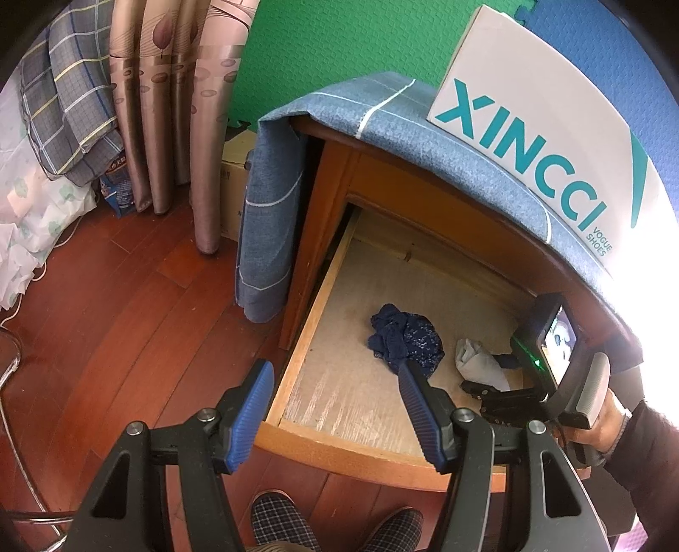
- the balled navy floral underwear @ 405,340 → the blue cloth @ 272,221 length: 19 cm
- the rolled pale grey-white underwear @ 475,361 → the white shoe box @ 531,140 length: 25 cm
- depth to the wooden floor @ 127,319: 45 cm
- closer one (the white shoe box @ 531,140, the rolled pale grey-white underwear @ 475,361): the white shoe box
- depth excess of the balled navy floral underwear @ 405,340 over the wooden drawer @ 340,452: 16 cm
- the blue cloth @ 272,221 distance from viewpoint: 20 cm
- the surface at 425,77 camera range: 38 cm
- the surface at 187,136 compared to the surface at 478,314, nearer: the surface at 478,314
